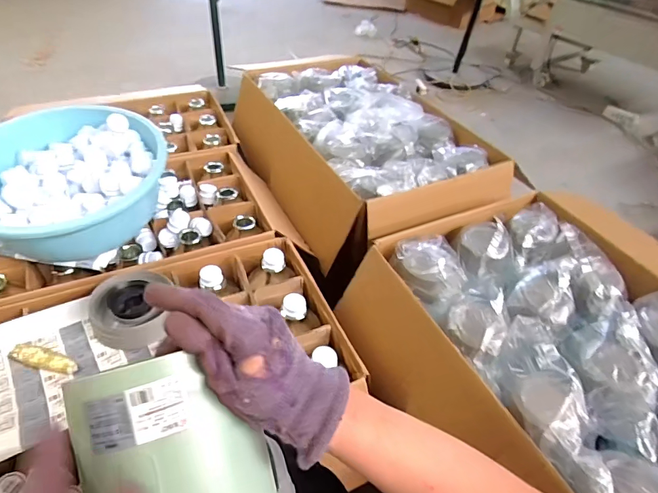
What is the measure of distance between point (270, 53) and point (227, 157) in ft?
6.099

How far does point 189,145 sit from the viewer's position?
1.139 metres

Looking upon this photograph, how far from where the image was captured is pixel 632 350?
64.0 cm

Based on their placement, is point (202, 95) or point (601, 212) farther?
point (202, 95)

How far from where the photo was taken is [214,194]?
95.5cm

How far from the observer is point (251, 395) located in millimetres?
266

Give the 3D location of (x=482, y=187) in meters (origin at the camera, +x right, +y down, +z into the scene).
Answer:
(0.379, -0.147, 1.041)

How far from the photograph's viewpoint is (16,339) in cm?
63.0

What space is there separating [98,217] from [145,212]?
0.104 meters

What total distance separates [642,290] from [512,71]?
1773 millimetres

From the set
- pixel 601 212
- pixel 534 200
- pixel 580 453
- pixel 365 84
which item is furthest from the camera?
pixel 365 84

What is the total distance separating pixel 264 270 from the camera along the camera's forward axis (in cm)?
81.3

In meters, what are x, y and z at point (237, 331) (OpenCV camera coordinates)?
(-0.059, 0.055, 0.265)

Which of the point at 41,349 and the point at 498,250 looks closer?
the point at 41,349

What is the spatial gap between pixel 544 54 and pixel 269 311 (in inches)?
92.52

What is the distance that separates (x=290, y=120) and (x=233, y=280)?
0.478m

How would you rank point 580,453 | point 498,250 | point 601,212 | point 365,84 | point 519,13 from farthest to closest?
point 519,13
point 365,84
point 601,212
point 498,250
point 580,453

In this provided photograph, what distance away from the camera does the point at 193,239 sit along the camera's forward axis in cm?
83.9

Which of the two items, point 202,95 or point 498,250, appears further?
point 202,95

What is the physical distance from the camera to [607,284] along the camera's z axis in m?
0.743

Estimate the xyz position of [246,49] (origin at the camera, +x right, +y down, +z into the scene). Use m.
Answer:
(-0.532, -1.264, 2.642)

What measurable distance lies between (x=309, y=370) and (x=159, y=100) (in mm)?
1206

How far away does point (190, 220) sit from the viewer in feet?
2.832
